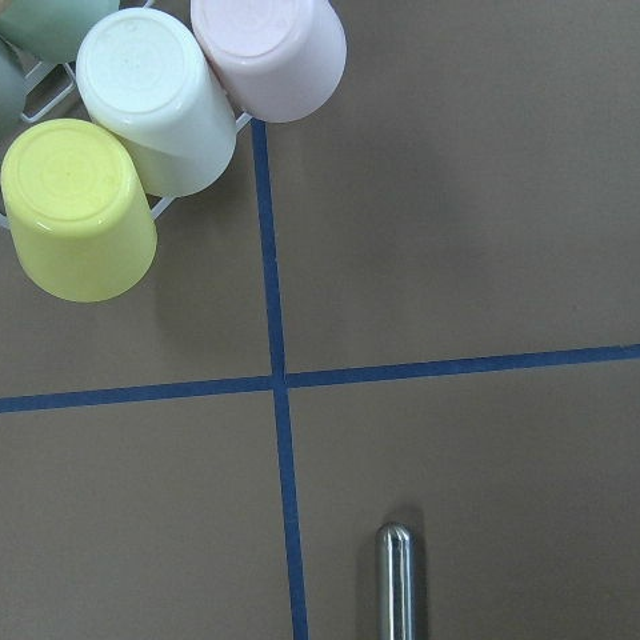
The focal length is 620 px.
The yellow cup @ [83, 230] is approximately 6.1 centimeters in width.
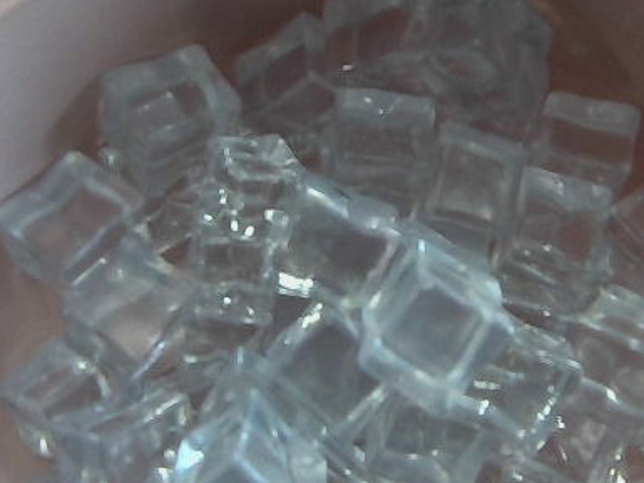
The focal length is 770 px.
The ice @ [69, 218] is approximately 2.8 centimeters in width.
